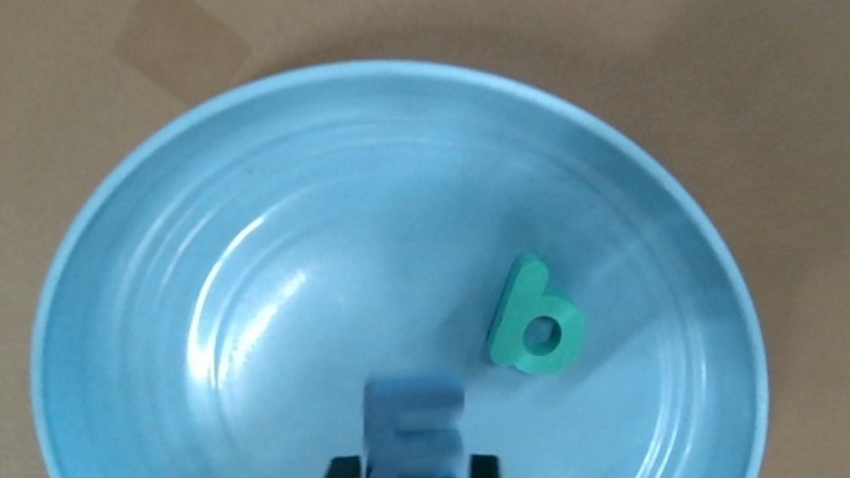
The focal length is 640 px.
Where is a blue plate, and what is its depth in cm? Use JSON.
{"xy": [312, 239], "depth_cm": 17.8}
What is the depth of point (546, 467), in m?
0.199
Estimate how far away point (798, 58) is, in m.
0.165
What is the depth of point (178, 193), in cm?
16.6
